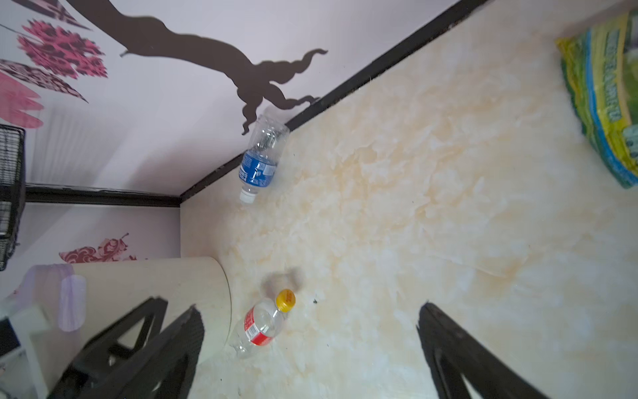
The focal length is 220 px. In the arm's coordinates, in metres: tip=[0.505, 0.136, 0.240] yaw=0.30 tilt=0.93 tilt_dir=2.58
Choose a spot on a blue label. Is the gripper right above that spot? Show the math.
Blue label: pixel (259, 165)
Spot straight below the gripper: (433, 263)
Error right in the picture ~ -0.257 m
Error up in the picture ~ 0.148 m
Picture right, in the arm's axes = (cos(yaw), sin(yaw)) = (cos(0.30), sin(0.30)) = (0.955, 0.296)
Picture up, in the arm's axes = (-sin(yaw), cos(yaw)) = (-0.296, 0.955)
Move = error right * picture right + error up * picture up = -0.257 * (0.955, 0.296) + 0.148 * (-0.296, 0.955) = (-0.289, 0.065) m
Goal = tip + move = (0.505, 0.136) + (-0.289, 0.065) = (0.216, 0.201) m
Length of the move = sqrt((-0.289)**2 + 0.065**2) = 0.296 m
Lined up (within 0.02 m)? 0.296 >= 0.02, so no
